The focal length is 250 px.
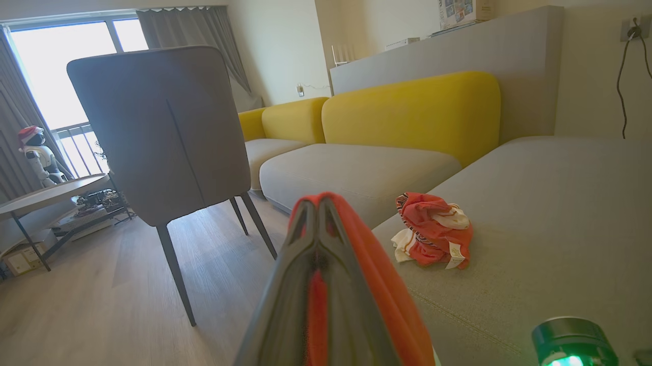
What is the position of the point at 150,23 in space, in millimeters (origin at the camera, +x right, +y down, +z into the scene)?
(-2106, -1855, 2928)

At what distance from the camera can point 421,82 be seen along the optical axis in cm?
120.5

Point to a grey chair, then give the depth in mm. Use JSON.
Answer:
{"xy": [163, 132], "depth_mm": 693}

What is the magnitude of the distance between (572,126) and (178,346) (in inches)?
71.17

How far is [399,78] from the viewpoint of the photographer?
1.58m

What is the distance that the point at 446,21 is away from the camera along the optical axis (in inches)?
54.75

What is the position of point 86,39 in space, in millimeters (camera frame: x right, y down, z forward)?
(-2727, -1578, 2719)

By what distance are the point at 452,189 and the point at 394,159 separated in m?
0.39

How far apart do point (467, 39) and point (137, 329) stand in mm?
1932

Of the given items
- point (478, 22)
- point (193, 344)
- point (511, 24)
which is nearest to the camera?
point (193, 344)

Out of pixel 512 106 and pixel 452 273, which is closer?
pixel 452 273

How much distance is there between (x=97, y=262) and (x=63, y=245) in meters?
0.79

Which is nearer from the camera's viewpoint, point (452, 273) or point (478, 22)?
point (452, 273)

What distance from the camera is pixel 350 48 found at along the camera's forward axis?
7.236 ft

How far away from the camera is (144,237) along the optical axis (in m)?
1.76

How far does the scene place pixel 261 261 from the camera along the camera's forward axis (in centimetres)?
119.3

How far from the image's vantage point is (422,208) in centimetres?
44.3

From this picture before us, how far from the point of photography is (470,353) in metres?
0.36
